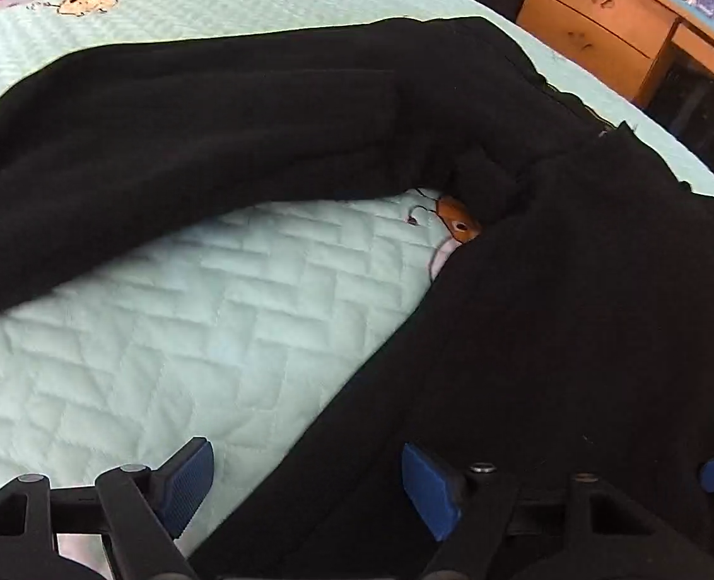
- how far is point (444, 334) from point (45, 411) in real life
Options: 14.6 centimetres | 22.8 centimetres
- 14.6 centimetres
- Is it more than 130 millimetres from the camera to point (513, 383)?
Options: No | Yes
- Yes
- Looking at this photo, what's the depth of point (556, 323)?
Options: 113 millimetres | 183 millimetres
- 183 millimetres
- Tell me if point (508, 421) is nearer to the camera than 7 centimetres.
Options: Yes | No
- No
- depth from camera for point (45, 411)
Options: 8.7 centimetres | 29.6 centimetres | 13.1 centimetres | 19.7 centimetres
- 13.1 centimetres
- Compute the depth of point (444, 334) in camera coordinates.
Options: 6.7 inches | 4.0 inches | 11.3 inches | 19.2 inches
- 6.7 inches
